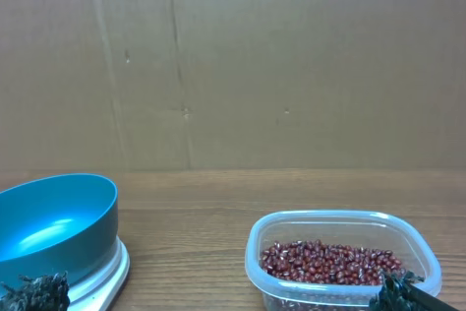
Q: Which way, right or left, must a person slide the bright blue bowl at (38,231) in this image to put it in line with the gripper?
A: right
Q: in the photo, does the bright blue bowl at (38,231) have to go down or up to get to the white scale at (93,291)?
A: down
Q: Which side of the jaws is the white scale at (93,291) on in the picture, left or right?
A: left
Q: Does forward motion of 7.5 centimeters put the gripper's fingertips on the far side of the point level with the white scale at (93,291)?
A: no
